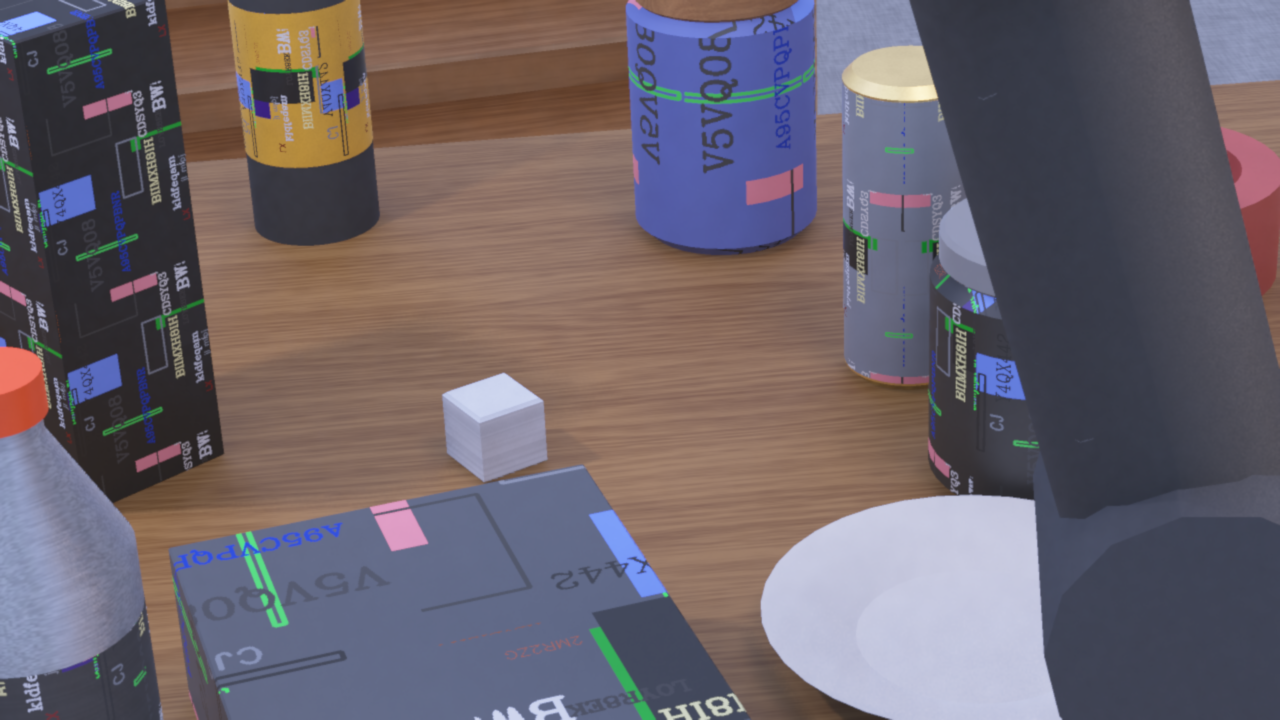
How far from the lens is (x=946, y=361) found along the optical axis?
1002mm

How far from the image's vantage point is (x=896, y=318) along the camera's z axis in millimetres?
1091

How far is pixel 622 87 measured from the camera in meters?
2.74

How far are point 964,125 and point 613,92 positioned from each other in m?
2.08

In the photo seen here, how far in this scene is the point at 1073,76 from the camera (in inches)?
25.20

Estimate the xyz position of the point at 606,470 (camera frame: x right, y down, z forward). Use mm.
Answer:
(-13, 44, 1062)

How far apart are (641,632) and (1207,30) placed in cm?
248.1

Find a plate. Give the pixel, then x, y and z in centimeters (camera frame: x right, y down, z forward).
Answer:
[918, 610], at (9.9, 8.9, 95.5)

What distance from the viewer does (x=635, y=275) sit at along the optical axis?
1218mm

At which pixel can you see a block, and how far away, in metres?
(495, 427), 1.048 metres

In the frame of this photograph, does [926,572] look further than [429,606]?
Yes

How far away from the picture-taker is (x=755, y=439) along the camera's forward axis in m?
1.08

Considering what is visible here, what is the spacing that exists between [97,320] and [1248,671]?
497 mm

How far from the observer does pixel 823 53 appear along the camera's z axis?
3.17m

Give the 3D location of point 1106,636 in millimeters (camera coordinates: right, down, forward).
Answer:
(121, 72, 696)

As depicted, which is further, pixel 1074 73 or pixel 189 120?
pixel 189 120

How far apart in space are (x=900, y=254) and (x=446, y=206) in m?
0.30

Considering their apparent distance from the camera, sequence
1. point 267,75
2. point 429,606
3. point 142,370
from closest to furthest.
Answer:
point 429,606
point 142,370
point 267,75

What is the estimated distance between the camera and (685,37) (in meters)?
1.18
